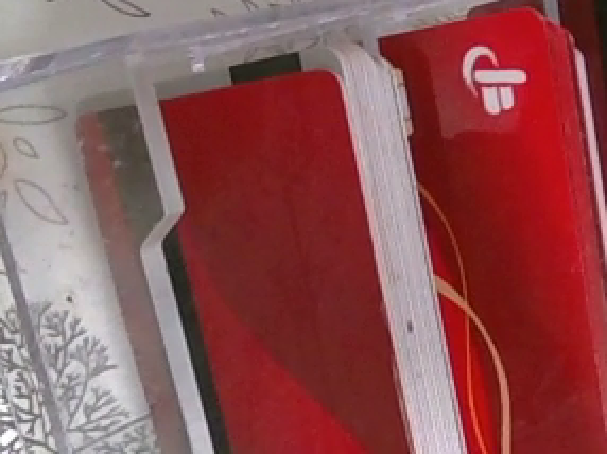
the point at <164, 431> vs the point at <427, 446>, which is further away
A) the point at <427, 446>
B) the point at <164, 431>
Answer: B
